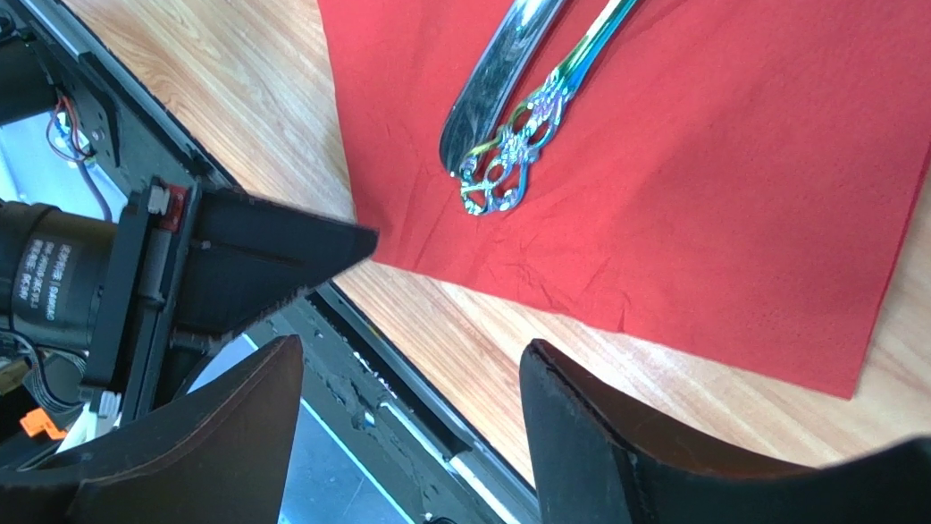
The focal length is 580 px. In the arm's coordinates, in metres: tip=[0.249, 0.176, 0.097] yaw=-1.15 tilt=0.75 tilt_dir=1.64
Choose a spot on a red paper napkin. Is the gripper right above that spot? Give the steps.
Red paper napkin: at (700, 232)
Going straight down, the gripper lands at: (573, 217)
Error right in the image ≈ 0.042 m
Error up in the image ≈ 0.011 m (measured in the arm's xy plane; from this camera angle, the point appears below the landing spot)
Image right, in the arm's axes = (cos(yaw), sin(yaw)) = (cos(-1.15), sin(-1.15)) = (0.408, -0.913)
Image up, in the arm's axes = (-sin(yaw), cos(yaw)) = (0.913, 0.408)
Move = error right × image right + error up × image up = 0.042 × (0.408, -0.913) + 0.011 × (0.913, 0.408) = (0.027, -0.034) m
New position = tip + move = (0.249, 0.176) + (0.027, -0.034) = (0.276, 0.142) m
Distance to move = √(0.027² + (-0.034)²) = 0.043 m
Lined up (within 0.02 m)? 0.043 ≥ 0.02, so no
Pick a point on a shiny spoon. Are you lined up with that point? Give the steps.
Shiny spoon: at (502, 156)
Going straight down, the gripper lands at: (573, 217)
Error right in the image ≈ -0.028 m
Error up in the image ≈ 0.015 m
Image right, in the arm's axes = (cos(yaw), sin(yaw)) = (cos(-1.15), sin(-1.15)) = (0.408, -0.913)
Image up, in the arm's axes = (-sin(yaw), cos(yaw)) = (0.913, 0.408)
Move = error right × image right + error up × image up = -0.028 × (0.408, -0.913) + 0.015 × (0.913, 0.408) = (0.002, 0.032) m
New position = tip + move = (0.249, 0.176) + (0.002, 0.032) = (0.251, 0.208) m
Distance to move = √(0.002² + 0.032²) = 0.032 m
Lined up (within 0.02 m)? 0.032 ≥ 0.02, so no
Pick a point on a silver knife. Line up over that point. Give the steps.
Silver knife: at (471, 123)
Going straight down, the gripper lands at: (573, 217)
Error right in the image ≈ -0.042 m
Error up in the image ≈ 0.023 m
Image right, in the arm's axes = (cos(yaw), sin(yaw)) = (cos(-1.15), sin(-1.15)) = (0.408, -0.913)
Image up, in the arm's axes = (-sin(yaw), cos(yaw)) = (0.913, 0.408)
Move = error right × image right + error up × image up = -0.042 × (0.408, -0.913) + 0.023 × (0.913, 0.408) = (0.004, 0.048) m
New position = tip + move = (0.249, 0.176) + (0.004, 0.048) = (0.253, 0.224) m
Distance to move = √(0.004² + 0.048²) = 0.048 m
Lined up before the move (within 0.02 m)? 0.048 ≥ 0.02, so no
